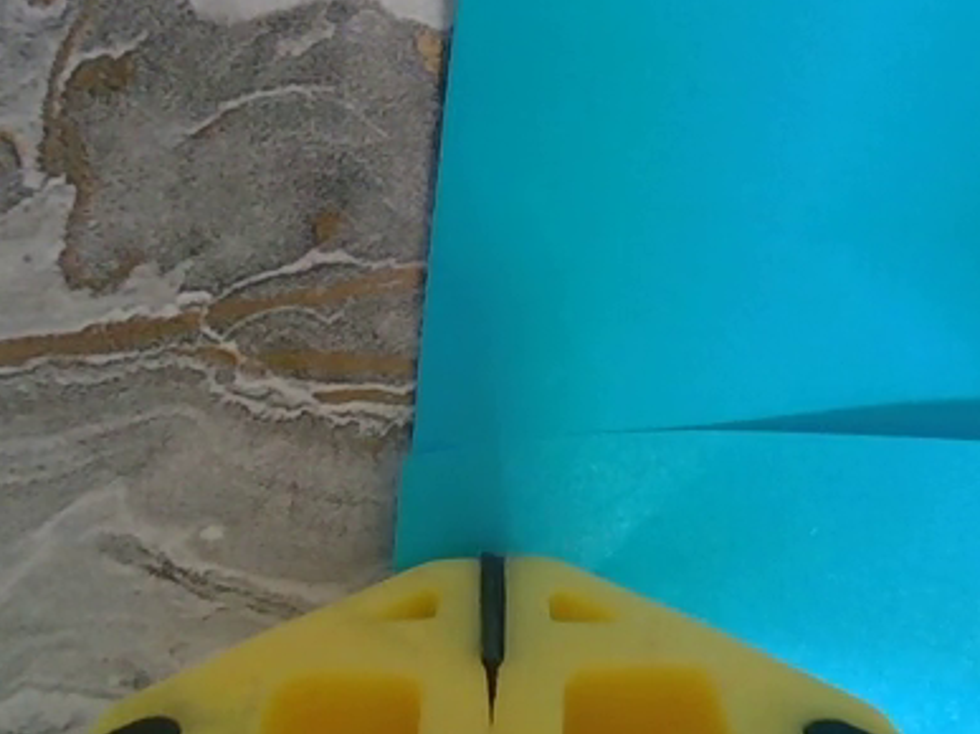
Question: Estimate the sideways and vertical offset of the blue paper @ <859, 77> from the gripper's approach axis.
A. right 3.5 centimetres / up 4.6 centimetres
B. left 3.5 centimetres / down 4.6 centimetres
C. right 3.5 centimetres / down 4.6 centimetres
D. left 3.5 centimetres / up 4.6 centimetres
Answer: A

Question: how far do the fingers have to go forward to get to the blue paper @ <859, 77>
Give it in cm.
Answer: 2.3 centimetres.

